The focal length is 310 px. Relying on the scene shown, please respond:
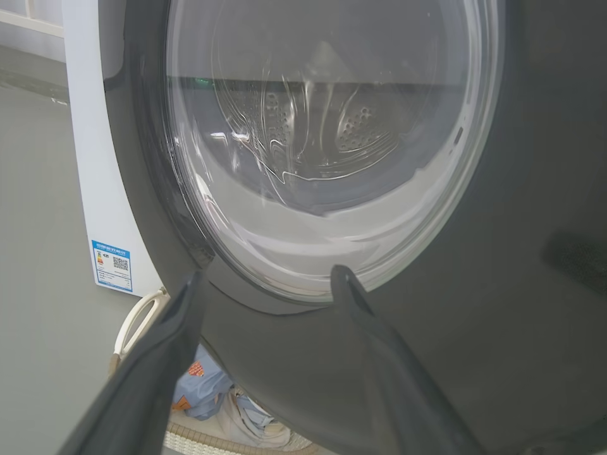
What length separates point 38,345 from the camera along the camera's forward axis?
1.491 ft

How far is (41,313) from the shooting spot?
49.4cm

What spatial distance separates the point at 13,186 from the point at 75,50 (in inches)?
23.18

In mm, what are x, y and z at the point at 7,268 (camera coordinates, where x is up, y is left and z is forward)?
(-78, 554, 530)

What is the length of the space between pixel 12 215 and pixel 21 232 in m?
0.069

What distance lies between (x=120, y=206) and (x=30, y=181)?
1.684ft

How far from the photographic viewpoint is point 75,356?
1.521ft

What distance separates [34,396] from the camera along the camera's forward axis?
0.406 metres

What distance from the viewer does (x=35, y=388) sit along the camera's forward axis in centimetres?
41.2

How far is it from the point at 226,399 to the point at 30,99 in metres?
1.209

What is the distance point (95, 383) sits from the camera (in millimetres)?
447

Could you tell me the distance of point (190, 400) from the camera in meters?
0.401

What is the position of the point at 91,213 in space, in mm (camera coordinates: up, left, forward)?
(22, 326, 452)

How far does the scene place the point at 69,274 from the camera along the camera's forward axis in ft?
1.855

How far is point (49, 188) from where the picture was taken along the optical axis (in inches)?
28.40

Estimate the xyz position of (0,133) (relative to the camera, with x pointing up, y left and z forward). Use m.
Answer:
(0.280, 0.895, 0.817)

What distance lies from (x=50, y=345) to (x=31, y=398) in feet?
0.272

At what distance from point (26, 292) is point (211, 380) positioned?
1.301ft
